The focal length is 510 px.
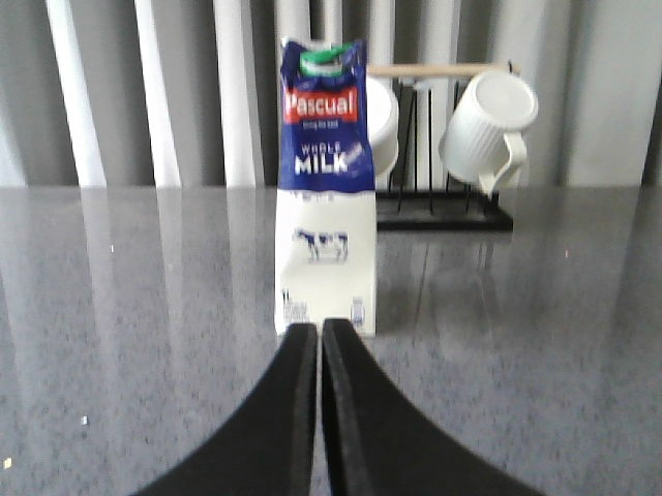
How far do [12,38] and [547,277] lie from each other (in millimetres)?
767

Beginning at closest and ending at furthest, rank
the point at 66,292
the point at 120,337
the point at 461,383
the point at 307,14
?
the point at 461,383 < the point at 120,337 < the point at 66,292 < the point at 307,14

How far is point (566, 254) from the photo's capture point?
0.526 m

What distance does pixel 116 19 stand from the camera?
2.374ft

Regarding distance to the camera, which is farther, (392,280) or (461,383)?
(392,280)

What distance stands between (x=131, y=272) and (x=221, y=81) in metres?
0.347

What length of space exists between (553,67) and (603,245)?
1.055ft

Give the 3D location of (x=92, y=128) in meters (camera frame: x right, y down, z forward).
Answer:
(-0.346, -0.140, 0.739)

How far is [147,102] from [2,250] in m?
0.298

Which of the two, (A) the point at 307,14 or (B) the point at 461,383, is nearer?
(B) the point at 461,383

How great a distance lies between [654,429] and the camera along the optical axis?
283mm

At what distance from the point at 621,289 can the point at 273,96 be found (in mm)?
516

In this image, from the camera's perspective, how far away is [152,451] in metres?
0.271

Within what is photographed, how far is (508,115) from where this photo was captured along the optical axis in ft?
1.687

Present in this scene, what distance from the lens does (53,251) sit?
1.752 feet

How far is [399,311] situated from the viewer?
41.0 cm

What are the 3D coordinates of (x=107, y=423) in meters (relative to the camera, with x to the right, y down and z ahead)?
(-0.128, 0.113, 0.291)

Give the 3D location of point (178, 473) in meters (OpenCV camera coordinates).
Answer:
(-0.018, 0.030, 0.061)

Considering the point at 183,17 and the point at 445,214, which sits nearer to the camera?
the point at 445,214

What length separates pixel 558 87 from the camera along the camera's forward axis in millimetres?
763

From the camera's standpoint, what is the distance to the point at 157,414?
0.297m

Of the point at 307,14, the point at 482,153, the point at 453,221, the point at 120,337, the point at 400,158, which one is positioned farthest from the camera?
the point at 400,158

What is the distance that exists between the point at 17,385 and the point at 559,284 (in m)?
0.427
